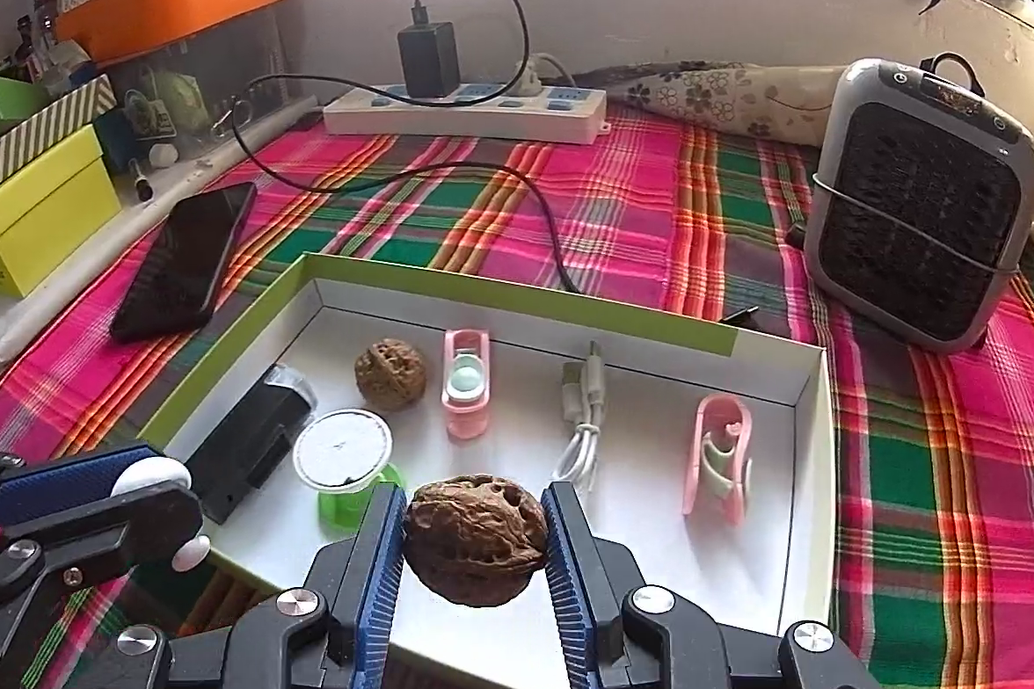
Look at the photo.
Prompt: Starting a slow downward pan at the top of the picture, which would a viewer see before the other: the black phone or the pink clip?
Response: The black phone

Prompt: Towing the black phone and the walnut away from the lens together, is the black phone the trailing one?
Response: No

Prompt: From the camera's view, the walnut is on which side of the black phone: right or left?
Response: Right

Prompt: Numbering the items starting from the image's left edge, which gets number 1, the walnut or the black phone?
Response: The black phone

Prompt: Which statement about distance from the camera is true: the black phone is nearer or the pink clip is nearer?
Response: The pink clip is nearer

